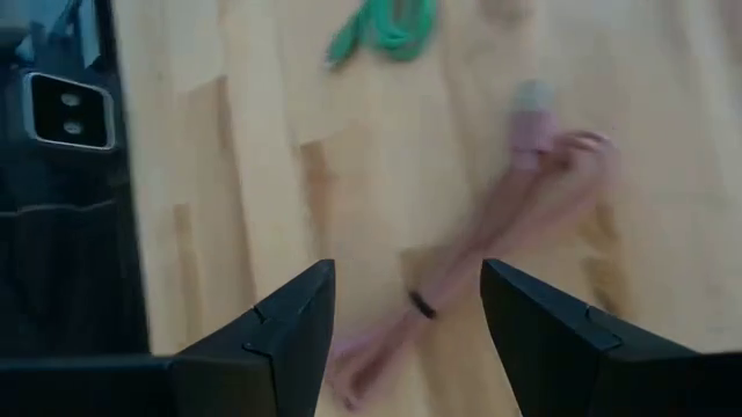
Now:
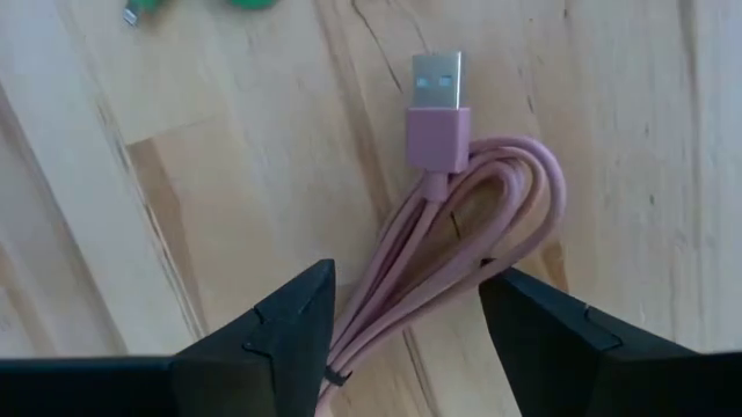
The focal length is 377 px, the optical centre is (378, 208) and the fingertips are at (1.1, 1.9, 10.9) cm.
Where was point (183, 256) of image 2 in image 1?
[322, 219]
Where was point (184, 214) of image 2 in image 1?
[331, 191]
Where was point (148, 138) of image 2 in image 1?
[318, 140]
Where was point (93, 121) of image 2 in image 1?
[282, 130]
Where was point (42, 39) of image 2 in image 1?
[267, 80]
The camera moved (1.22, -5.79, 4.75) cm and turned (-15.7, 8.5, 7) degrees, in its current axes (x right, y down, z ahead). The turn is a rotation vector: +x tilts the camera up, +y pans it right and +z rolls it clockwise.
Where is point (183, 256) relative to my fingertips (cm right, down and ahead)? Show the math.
Match in image 1: (322, 219)
Lens distortion: small
With the camera's turn undone = (322, 219) rotated by (15.7, -8.5, -7) degrees = (256, 123)
Disparity in y = 123 - 256 = -133 px
Pixels from centre = 123 - 208 = -85 px
Depth = (focal length * move down - pixels from centre * move ahead) / disparity = (377 * (-5.79) - (-85) * 4.75) / (-133) = (-2182.83 - (-403.75)) / (-133) = -1779.08 / (-133) = 13.4 cm
Right of the camera = (x - centre x) * depth / focal length = (183 - 378) * 13.4 / 377 = -6.9 cm
Down from the camera = (y - centre y) * depth / focal length = (256 - 208) * 13.4 / 377 = 1.7 cm
From the fingertips = (right, down, depth) - fingertips = (-6.9, 1.7, 13.4) - (1.1, 1.9, 10.9) = (-8.0, -0.2, 2.5) cm
Between the fingers? no
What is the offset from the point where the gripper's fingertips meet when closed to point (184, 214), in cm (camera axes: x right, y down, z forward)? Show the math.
Match in image 1: (331, 191)
Lens distortion: small
With the camera's turn undone = (331, 191) rotated by (15.7, -8.5, -7) degrees = (260, 91)
Disparity in y = 91 - 214 = -123 px
Pixels from centre = 91 - 208 = -117 px
Depth = (focal length * move down - pixels from centre * move ahead) / disparity = (377 * (-5.79) - (-117) * 4.75) / (-123) = (-2182.83 - (-555.75)) / (-123) = -1627.08 / (-123) = 13.2 cm
Right of the camera = (x - centre x) * depth / focal length = (184 - 378) * 13.2 / 377 = -6.8 cm
Down from the camera = (y - centre y) * depth / focal length = (214 - 208) * 13.2 / 377 = 0.2 cm
From the fingertips = (right, down, depth) - fingertips = (-6.8, 0.2, 13.2) - (1.1, 1.9, 10.9) = (-7.9, -1.7, 2.3) cm
Between the fingers? no
